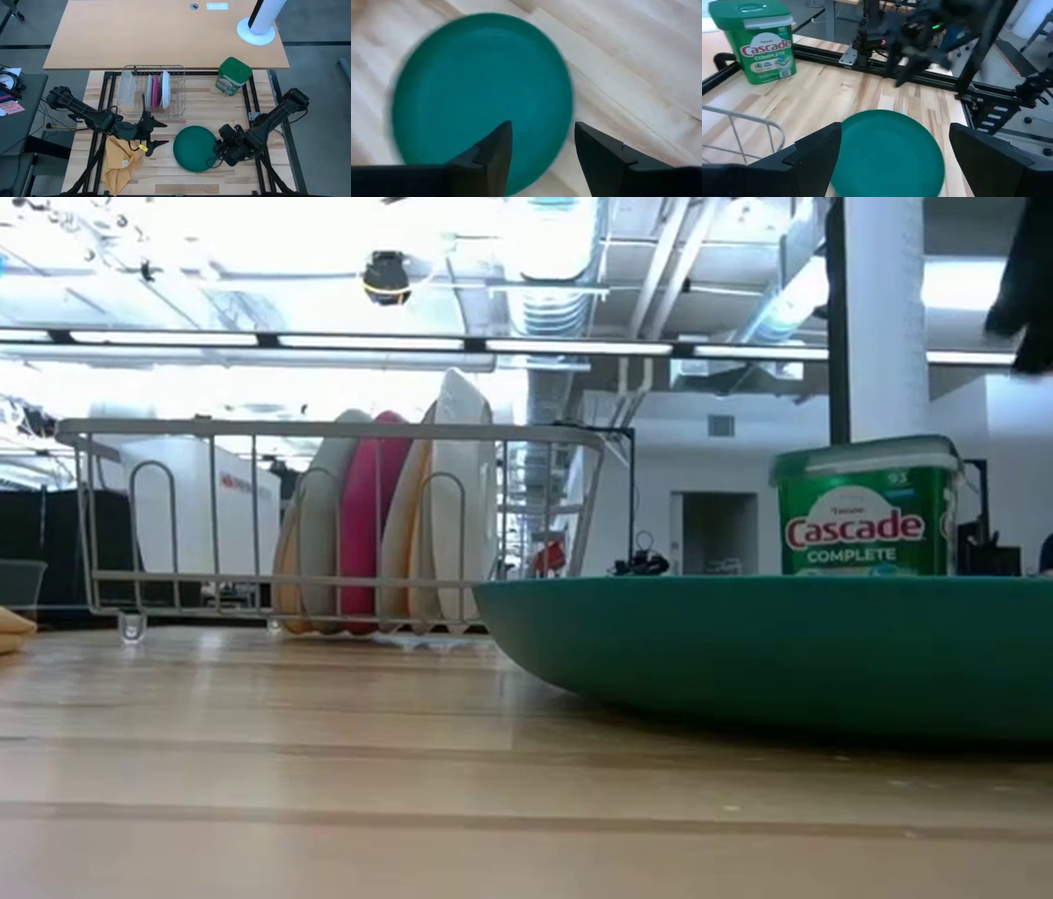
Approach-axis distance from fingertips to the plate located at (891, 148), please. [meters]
0.259
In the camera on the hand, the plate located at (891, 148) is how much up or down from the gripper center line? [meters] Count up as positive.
-0.193
